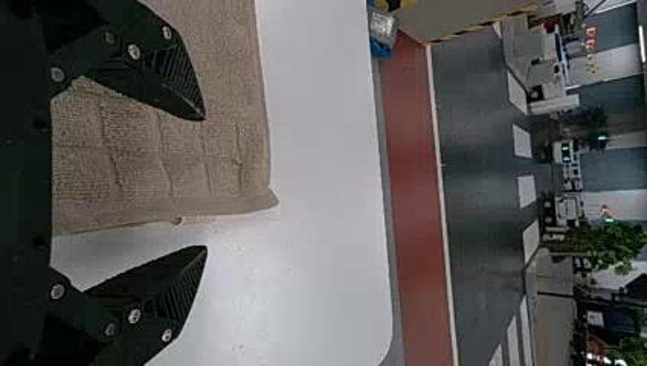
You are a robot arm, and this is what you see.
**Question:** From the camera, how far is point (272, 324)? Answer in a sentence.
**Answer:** The z-distance from the camera to point (272, 324) is 0.27 m.

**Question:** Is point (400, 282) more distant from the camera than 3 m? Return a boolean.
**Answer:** False

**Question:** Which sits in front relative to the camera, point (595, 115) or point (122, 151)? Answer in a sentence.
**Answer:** Between point (595, 115) and point (122, 151), the one closer to the camera is point (122, 151).

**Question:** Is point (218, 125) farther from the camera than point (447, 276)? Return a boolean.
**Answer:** False

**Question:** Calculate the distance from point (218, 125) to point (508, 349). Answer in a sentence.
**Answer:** The Euclidean distance from point (218, 125) to point (508, 349) measures 5.03 m.

